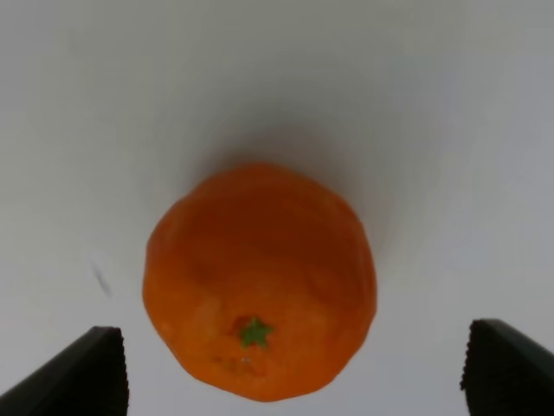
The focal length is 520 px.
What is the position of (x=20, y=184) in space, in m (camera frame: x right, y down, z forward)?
(-0.099, -0.011, 0.202)

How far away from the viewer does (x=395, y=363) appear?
21.5 centimetres

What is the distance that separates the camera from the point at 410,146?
182 millimetres

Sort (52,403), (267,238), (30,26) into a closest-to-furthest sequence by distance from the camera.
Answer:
(52,403) → (267,238) → (30,26)

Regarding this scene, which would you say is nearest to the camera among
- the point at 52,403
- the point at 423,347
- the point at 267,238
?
the point at 52,403

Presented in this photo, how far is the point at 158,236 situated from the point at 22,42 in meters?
0.083

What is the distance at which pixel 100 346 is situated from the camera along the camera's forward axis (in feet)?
0.348

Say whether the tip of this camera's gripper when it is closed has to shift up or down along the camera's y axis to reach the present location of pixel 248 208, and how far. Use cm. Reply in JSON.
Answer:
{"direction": "up", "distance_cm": 3.1}

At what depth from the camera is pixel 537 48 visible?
167 mm

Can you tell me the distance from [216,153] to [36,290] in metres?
0.099

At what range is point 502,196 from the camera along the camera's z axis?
18.5 cm

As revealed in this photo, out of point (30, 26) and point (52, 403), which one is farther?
point (30, 26)

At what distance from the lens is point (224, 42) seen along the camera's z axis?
175 mm

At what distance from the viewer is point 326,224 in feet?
0.521

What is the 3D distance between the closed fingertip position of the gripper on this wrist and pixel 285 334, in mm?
29

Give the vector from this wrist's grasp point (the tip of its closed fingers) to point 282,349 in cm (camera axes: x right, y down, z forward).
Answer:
(-0.3, 1.0, 3.0)

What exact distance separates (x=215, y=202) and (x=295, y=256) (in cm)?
3.1

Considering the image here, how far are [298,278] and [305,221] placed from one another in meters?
0.018

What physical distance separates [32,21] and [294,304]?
0.129 meters

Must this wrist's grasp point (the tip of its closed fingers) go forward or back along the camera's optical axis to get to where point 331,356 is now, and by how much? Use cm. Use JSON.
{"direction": "forward", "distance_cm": 3.2}

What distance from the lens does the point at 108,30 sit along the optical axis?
178mm

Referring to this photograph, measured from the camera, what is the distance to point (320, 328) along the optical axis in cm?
15.1

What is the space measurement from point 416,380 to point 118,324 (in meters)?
0.126

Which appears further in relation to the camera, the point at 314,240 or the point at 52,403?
the point at 314,240

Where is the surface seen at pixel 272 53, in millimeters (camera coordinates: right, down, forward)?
(-3, -53, 175)

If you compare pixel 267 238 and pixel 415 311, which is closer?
pixel 267 238

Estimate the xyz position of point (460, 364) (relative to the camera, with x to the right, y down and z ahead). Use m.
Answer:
(0.072, 0.061, 0.212)
